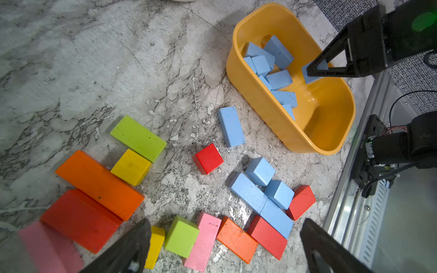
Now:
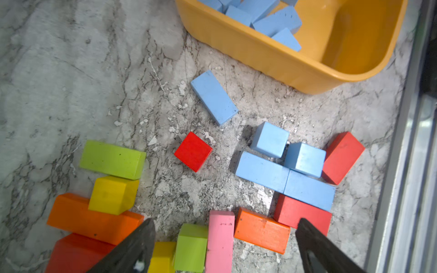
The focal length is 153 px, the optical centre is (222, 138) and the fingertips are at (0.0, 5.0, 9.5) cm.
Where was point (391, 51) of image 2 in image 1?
[341, 144]
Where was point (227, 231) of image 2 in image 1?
[212, 230]
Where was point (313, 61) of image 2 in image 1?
[301, 131]
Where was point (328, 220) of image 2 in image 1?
[284, 246]
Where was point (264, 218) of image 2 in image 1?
[241, 229]
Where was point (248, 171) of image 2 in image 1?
[240, 188]
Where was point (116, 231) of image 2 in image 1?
[119, 202]
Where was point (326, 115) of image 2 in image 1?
[297, 169]
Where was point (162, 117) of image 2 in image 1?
[188, 123]
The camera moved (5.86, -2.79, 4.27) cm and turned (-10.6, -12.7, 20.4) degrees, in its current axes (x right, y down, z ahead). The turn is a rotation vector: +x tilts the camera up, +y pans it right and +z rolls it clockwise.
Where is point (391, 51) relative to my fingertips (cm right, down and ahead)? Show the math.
Same point in image 1: (341, 144)
Lens distortion: small
Without the rotation = (341, 144) rotated by (10.6, 12.7, -20.4) degrees = (401, 52)
Disparity in x = 401 - 391 = 10 px
Pixels from centre = 401 - 222 = 179 px
Depth = (focal length × move right - pixels from centre × move ahead) / disparity = (153 × 5.86 - 179 × 4.27) / 10 = (896.58 - 764.33) / 10 = 132.25 / 10 = 13.2 cm
Right of the camera ≈ 14.5 cm
Down from the camera ≈ -7.1 cm
From the fingertips = (right, down, depth) - fingertips = (14.5, -7.1, 13.2) - (0.0, 5.0, 9.5) = (14.5, -12.1, 3.7) cm
Would closing now pinch that exact spot? no
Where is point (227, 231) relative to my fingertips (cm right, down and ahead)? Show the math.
Same point in image 1: (212, 230)
Lens distortion: small
Without the rotation = (212, 230) rotated by (10.6, 12.7, -20.4) degrees = (271, 190)
Disparity in x = 271 - 227 = 44 px
Pixels from centre = 271 - 222 = 49 px
Depth = (focal length × move right - pixels from centre × move ahead) / disparity = (153 × 5.86 - 49 × 4.27) / 44 = (896.58 - 209.23) / 44 = 687.35 / 44 = 15.6 cm
Right of the camera ≈ 0.4 cm
Down from the camera ≈ 8.8 cm
From the fingertips = (right, down, depth) - fingertips = (0.4, 8.8, 15.6) - (0.0, 5.0, 9.5) = (0.4, 3.8, 6.1) cm
Would closing now pinch that exact spot? no
